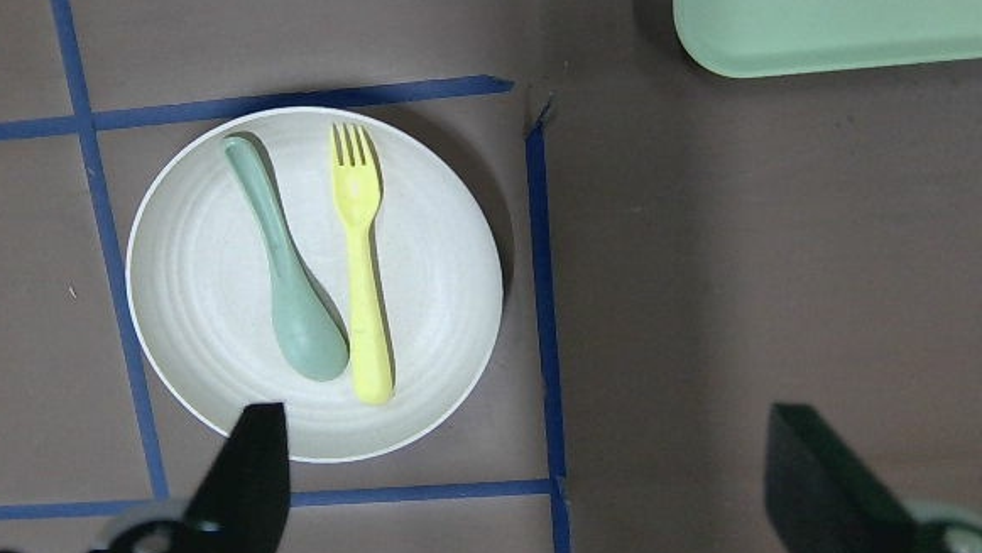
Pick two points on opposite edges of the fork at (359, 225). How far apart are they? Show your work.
Physical size ≈ 15.9 cm
Edges: (352, 126), (373, 402)
Apparent size = sqrt((373 - 352)^2 + (402 - 126)^2) = 277 px
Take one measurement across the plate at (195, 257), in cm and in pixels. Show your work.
Physical size ≈ 20.0 cm
Edges: (136, 220), (492, 344)
Apparent size = sqrt((492 - 136)^2 + (344 - 220)^2) = 377 px
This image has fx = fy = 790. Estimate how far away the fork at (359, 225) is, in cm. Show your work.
Distance = focal length * physical size / apparent size = 790 * 15.9 / 277 = 45.3 cm
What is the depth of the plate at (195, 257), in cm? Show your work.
Distance = focal length * physical size / apparent size = 790 * 20.0 / 377 = 41.9 cm
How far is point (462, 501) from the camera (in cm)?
47.6
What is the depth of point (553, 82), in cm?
41.1
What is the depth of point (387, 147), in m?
0.42
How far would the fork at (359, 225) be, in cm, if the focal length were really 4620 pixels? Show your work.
Distance = focal length * physical size / apparent size = 4620 * 15.9 / 277 = 265.2 cm
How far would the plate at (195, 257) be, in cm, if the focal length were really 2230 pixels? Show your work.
Distance = focal length * physical size / apparent size = 2230 * 20.0 / 377 = 118.3 cm
